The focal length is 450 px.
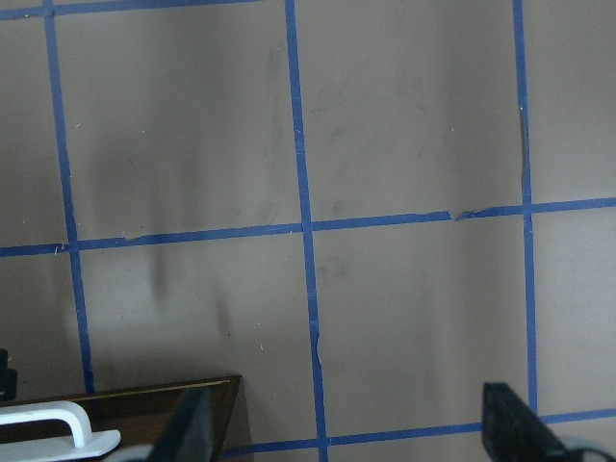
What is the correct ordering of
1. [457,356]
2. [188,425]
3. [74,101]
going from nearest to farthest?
[188,425], [74,101], [457,356]

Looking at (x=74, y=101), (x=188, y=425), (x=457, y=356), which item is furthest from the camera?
(x=457, y=356)

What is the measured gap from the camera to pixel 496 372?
0.500 meters

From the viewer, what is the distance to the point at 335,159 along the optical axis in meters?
0.475

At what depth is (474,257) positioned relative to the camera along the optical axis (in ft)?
1.604

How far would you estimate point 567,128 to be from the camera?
481 mm

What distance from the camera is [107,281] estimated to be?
1.564 ft

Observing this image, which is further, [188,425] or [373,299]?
[373,299]

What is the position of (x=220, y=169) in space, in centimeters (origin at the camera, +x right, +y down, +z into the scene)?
(-9.4, -6.5, 47.2)

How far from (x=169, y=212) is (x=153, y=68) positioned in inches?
5.84

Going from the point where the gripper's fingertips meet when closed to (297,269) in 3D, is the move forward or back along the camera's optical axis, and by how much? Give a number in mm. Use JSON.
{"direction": "forward", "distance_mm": 323}

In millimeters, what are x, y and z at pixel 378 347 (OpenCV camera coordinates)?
(76, 129, 493)

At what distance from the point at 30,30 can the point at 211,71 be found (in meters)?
0.188

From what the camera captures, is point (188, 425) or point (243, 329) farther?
point (243, 329)

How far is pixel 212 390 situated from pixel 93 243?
19.8cm

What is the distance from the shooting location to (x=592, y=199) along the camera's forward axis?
0.489 metres

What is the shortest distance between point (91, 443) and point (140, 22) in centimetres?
39.4

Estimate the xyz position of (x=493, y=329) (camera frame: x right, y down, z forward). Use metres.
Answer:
(0.203, 0.109, 0.496)

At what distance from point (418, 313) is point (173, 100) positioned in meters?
0.345

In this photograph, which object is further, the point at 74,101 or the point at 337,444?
the point at 337,444

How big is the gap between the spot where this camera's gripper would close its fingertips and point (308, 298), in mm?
326

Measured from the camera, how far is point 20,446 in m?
0.347

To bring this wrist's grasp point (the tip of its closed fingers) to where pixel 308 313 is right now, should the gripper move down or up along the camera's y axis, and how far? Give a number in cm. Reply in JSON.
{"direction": "down", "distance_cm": 3.2}

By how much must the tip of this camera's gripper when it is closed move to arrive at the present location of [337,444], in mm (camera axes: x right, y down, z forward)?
(19, 180, 339)

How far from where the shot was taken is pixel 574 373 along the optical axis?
0.503 m

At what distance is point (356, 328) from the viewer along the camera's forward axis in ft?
1.608

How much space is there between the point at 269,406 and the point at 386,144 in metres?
0.312
